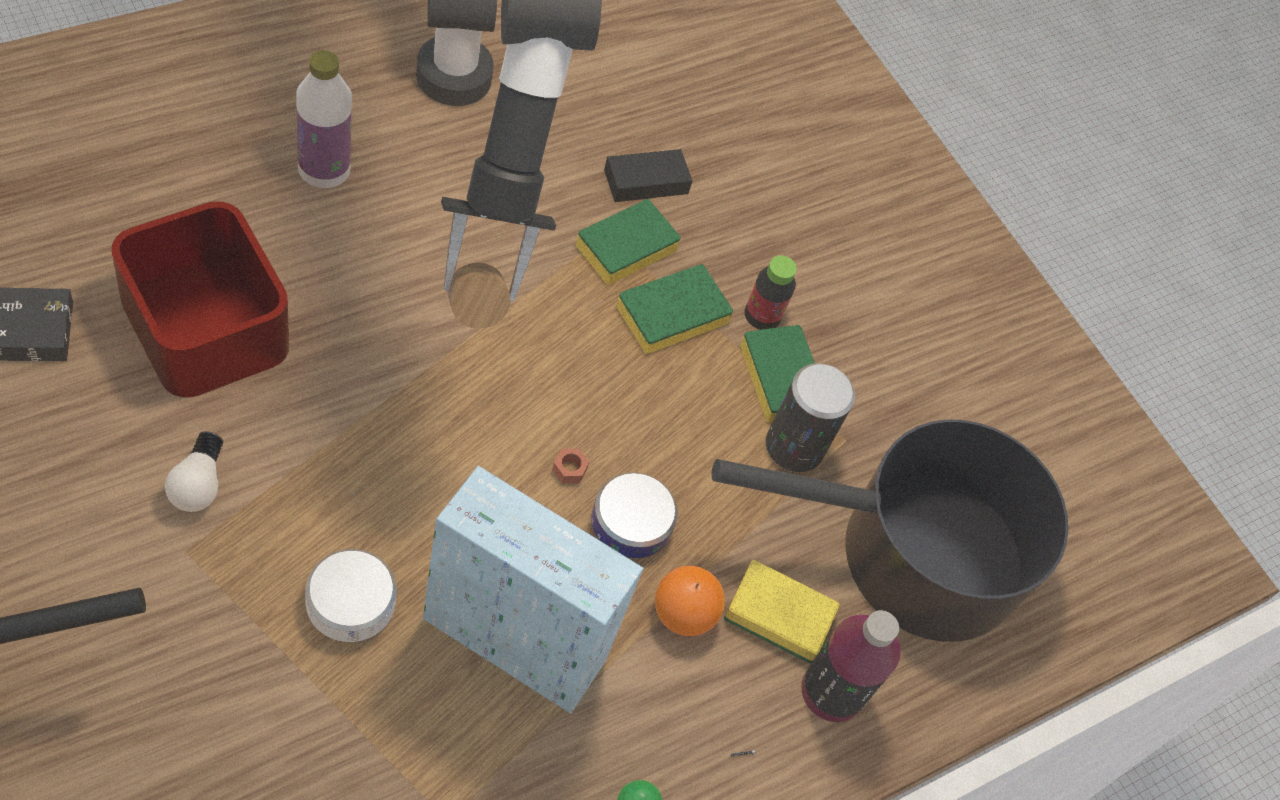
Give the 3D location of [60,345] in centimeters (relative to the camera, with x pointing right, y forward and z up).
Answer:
(-58.2, 155.4, 5.5)

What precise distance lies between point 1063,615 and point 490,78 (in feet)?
2.943

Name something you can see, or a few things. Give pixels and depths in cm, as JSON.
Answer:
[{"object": "bulb", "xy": [196, 475], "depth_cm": 148.1}, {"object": "bottle", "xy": [852, 666], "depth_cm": 141.6}]

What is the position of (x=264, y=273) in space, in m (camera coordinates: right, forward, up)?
(-0.383, 1.578, 0.129)

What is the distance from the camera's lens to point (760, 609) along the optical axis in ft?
5.033

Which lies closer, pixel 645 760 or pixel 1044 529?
pixel 645 760

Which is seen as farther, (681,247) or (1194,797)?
(1194,797)

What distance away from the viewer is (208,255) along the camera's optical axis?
65.27 inches

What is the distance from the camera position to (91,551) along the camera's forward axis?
4.836ft

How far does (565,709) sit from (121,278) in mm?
617

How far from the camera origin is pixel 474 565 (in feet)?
4.407

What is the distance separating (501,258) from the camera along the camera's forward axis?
5.695ft

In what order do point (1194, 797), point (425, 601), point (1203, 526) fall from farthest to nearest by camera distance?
point (1194, 797) → point (1203, 526) → point (425, 601)

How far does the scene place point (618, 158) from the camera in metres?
1.807

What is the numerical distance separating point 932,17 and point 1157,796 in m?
1.579

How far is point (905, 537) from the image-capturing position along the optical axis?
163.3cm

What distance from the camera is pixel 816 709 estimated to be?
4.944 feet

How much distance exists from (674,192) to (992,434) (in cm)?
48.4
